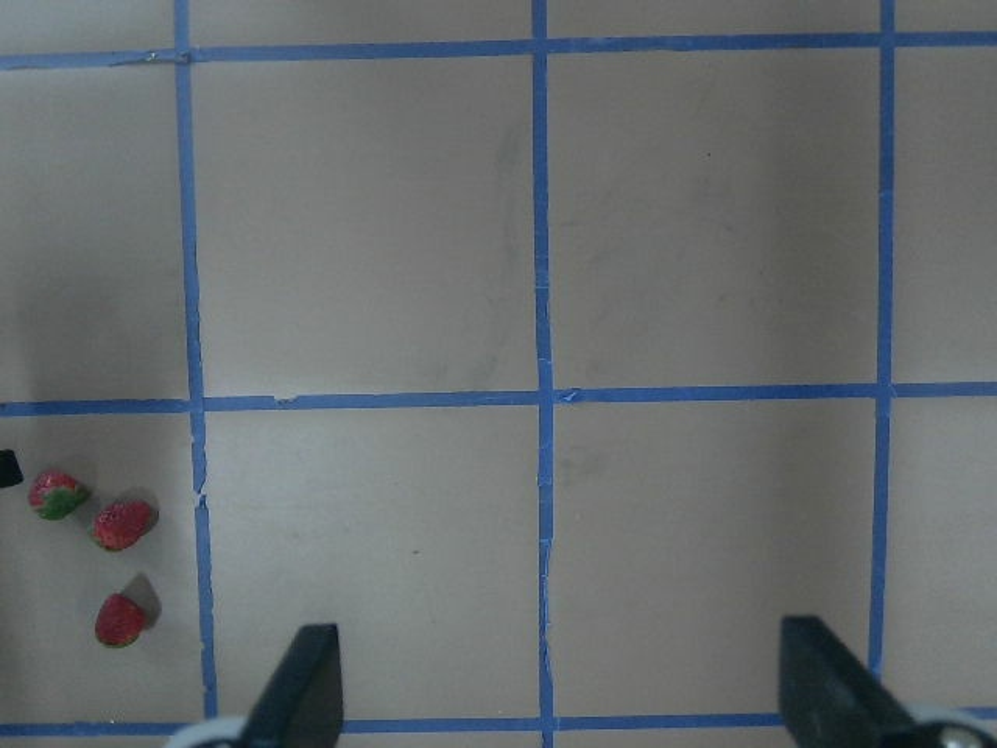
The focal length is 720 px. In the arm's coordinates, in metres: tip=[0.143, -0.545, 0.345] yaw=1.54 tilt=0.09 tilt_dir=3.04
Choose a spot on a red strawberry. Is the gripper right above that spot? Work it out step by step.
Red strawberry: pixel (56, 494)
Where the gripper would land: (521, 452)
Offset right in the picture ≈ -0.310 m
Offset up in the picture ≈ -0.018 m
Picture right, in the arm's axes = (cos(yaw), sin(yaw)) = (cos(1.54), sin(1.54)) = (0.031, 1.000)
Picture up, in the arm's axes = (-sin(yaw), cos(yaw)) = (-1.000, 0.031)
Move = offset right × picture right + offset up × picture up = -0.310 × (0.031, 1.000) + (-0.018) × (-1.000, 0.031) = (0.008, -0.311) m
New position = tip + move = (0.143, -0.545) + (0.008, -0.311) = (0.151, -0.856) m
Length of the move = √(0.008² + (-0.311)²) = 0.311 m
Lined up (within 0.02 m)? 0.311 ≥ 0.02, so no
